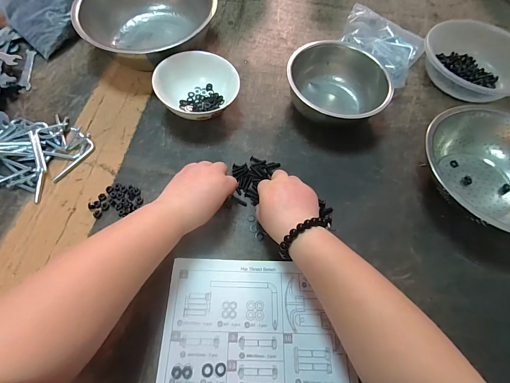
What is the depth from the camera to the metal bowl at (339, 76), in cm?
49.0
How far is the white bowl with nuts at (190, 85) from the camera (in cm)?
48.3
